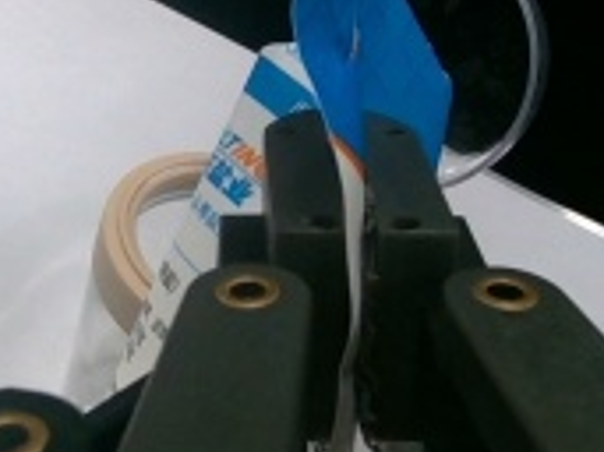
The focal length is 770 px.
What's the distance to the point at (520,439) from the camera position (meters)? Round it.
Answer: 0.06
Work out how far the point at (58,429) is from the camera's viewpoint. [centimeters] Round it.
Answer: 6
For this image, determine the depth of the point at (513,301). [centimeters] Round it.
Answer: 8
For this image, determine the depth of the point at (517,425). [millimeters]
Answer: 63
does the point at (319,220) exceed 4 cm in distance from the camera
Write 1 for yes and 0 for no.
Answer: 1
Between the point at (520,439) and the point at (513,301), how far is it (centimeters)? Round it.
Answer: 2
